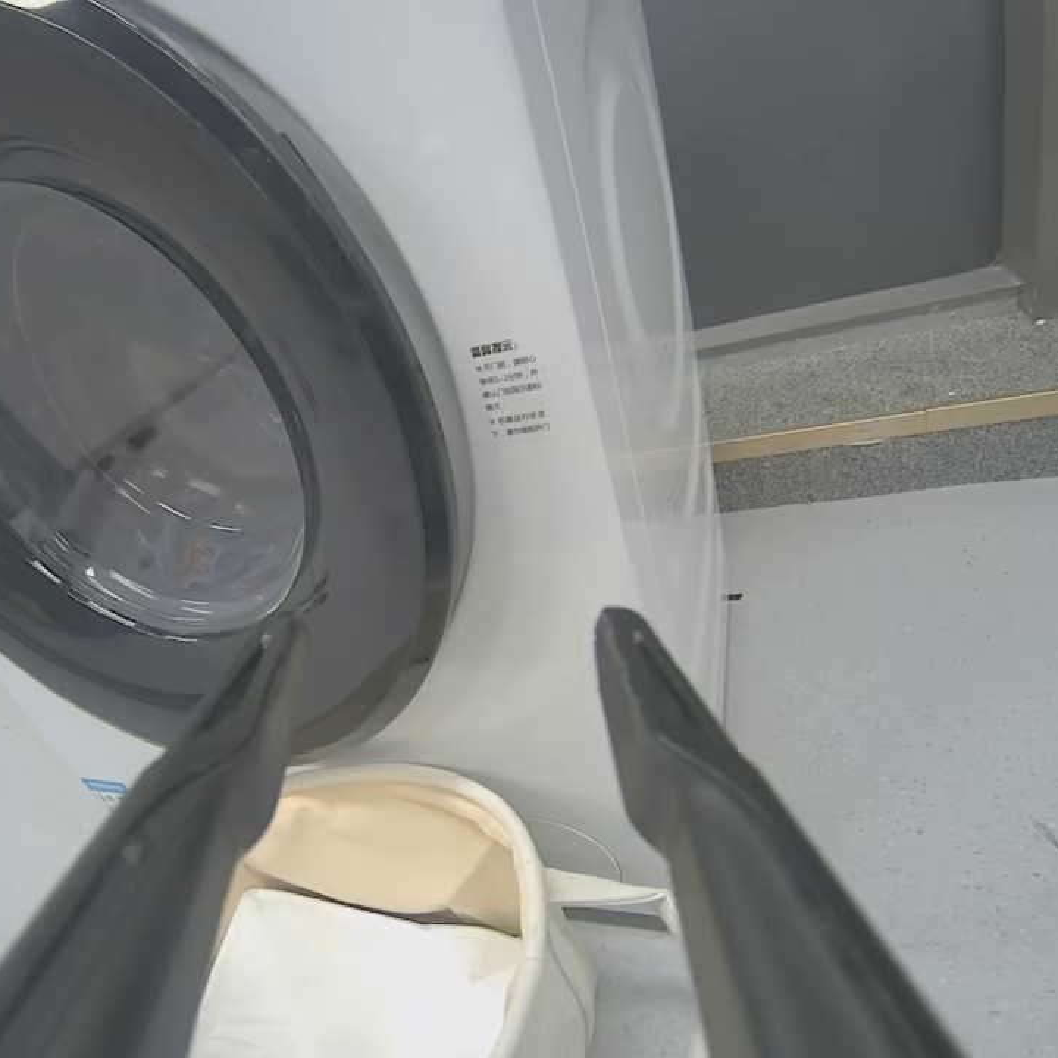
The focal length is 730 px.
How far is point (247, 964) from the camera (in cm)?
52.6
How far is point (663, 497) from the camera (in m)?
0.49
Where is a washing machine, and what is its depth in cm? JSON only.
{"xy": [216, 269], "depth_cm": 34.7}
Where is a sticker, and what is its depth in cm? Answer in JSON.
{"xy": [504, 369], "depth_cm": 34.6}
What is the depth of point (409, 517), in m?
0.36
